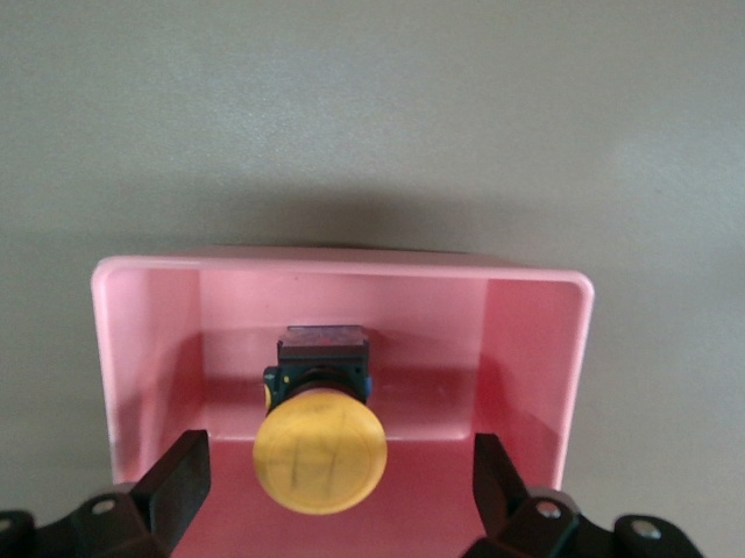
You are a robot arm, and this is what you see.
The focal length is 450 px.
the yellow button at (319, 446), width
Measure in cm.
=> about 3.6 centimeters
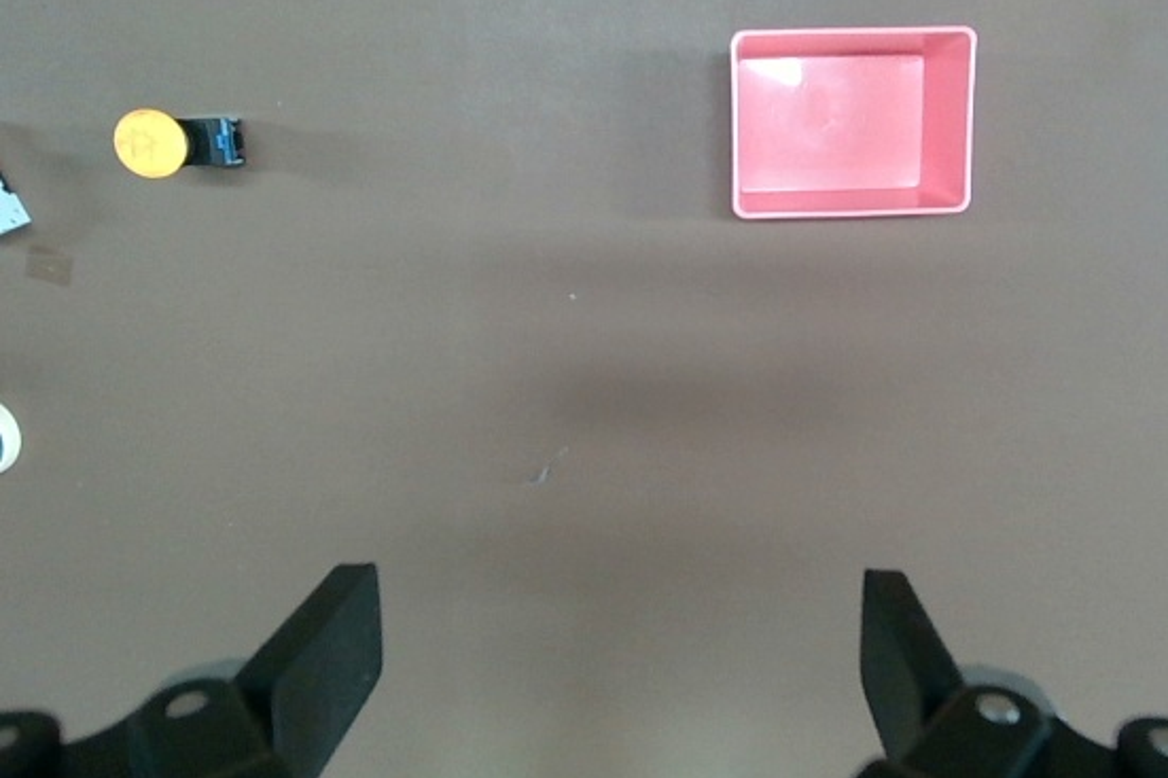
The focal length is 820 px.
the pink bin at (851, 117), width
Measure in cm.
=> about 15.0 centimeters
